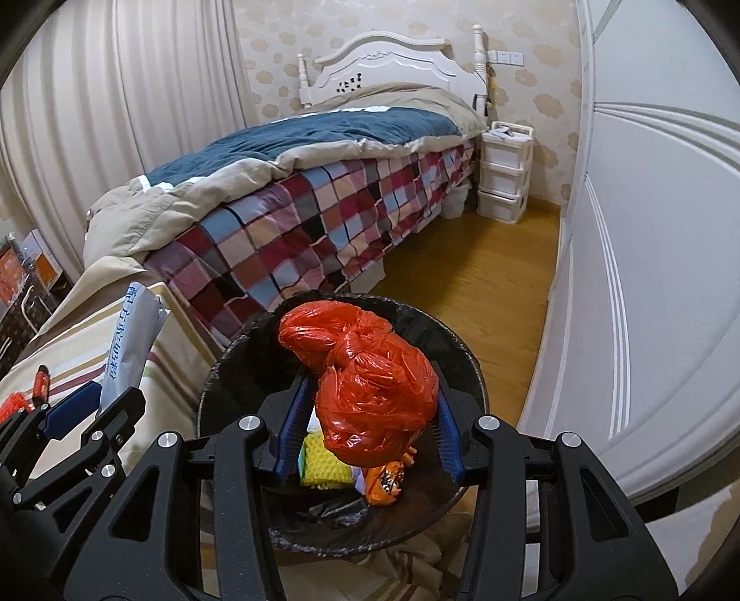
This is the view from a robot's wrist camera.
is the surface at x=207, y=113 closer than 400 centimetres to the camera yes
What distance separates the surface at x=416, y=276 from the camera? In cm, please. 124.7 centimetres
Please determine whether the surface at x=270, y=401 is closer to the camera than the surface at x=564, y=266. yes
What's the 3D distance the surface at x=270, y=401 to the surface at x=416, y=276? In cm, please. 119.0 centimetres
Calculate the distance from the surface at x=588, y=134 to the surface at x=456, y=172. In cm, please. 74.4 centimetres
